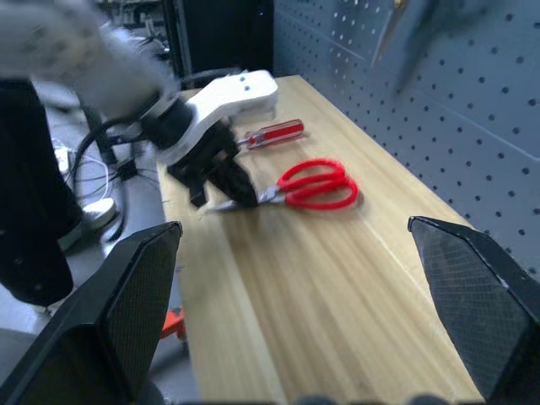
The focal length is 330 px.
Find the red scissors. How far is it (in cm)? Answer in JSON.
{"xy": [295, 193], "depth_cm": 36.2}
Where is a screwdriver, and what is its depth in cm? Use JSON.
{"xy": [288, 131], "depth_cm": 44.4}
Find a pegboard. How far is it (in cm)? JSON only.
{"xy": [460, 122], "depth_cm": 32.4}
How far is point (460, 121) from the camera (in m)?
0.323
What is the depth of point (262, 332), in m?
0.257
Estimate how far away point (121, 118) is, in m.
0.258
